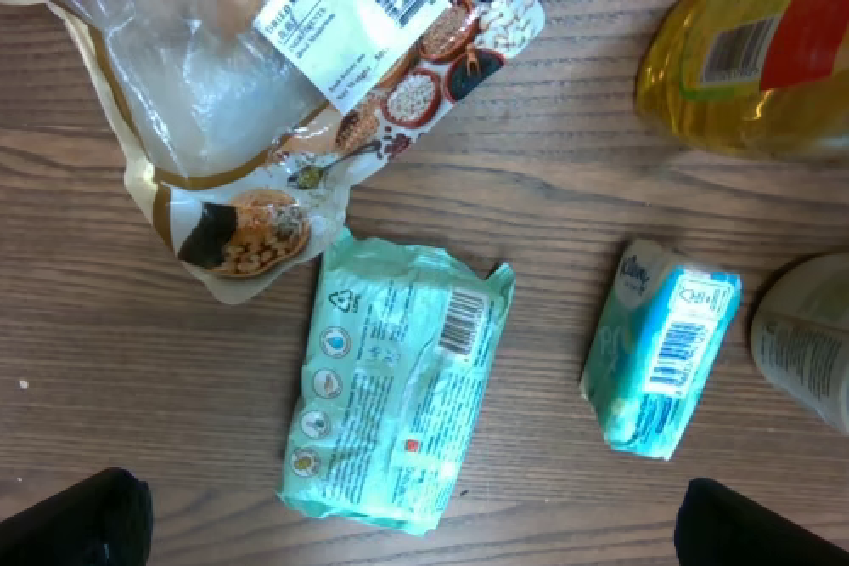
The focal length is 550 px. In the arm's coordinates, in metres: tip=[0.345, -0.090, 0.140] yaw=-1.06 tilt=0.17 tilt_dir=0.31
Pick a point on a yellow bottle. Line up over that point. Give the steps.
Yellow bottle: at (793, 79)
Spot straight below the gripper: (397, 301)
Offset right in the picture ≈ 0.095 m
Offset up in the picture ≈ 0.075 m
Picture right, in the arm's axes = (cos(yaw), sin(yaw)) = (cos(-1.06), sin(-1.06)) = (0.489, -0.872)
Picture up, in the arm's axes = (-sin(yaw), cos(yaw)) = (0.872, 0.489)
Move = offset right · picture right + offset up · picture up = 0.095 · (0.489, -0.872) + 0.075 · (0.872, 0.489) = (0.112, -0.046) m
New position = tip + move = (0.345, -0.090) + (0.112, -0.046) = (0.457, -0.136) m
Distance to move = √(0.112² + (-0.046)²) = 0.121 m
Lined up before moving (within 0.02 m)? 0.121 ≥ 0.02, so no
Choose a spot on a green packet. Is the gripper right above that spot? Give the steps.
Green packet: at (410, 315)
Spot straight below the gripper: (397, 301)
Offset right in the picture ≈ 0.005 m
Offset up in the picture ≈ -0.005 m
Picture right, in the arm's axes = (cos(yaw), sin(yaw)) = (cos(-1.06), sin(-1.06)) = (0.489, -0.872)
Picture up, in the arm's axes = (-sin(yaw), cos(yaw)) = (0.872, 0.489)
Move = offset right · picture right + offset up · picture up = 0.005 · (0.489, -0.872) + (-0.005) · (0.872, 0.489) = (-0.002, -0.007) m
New position = tip + move = (0.345, -0.090) + (-0.002, -0.007) = (0.343, -0.097) m
Distance to move = √((-0.002)² + (-0.007)²) = 0.007 m
Lined up (within 0.02 m)? 0.007 < 0.02, so yes
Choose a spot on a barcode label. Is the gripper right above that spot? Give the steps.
Barcode label: at (466, 311)
Spot straight below the gripper: (397, 301)
Offset right in the picture ≈ 0.028 m
Offset up in the picture ≈ -0.004 m
Picture right, in the arm's axes = (cos(yaw), sin(yaw)) = (cos(-1.06), sin(-1.06)) = (0.489, -0.872)
Picture up, in the arm's axes = (-sin(yaw), cos(yaw)) = (0.872, 0.489)
Move = offset right · picture right + offset up · picture up = 0.028 · (0.489, -0.872) + (-0.004) · (0.872, 0.489) = (0.010, -0.026) m
New position = tip + move = (0.345, -0.090) + (0.010, -0.026) = (0.355, -0.116) m
Distance to move = √(0.010² + (-0.026)²) = 0.028 m
Lined up (within 0.02 m)? 0.028 ≥ 0.02, so no
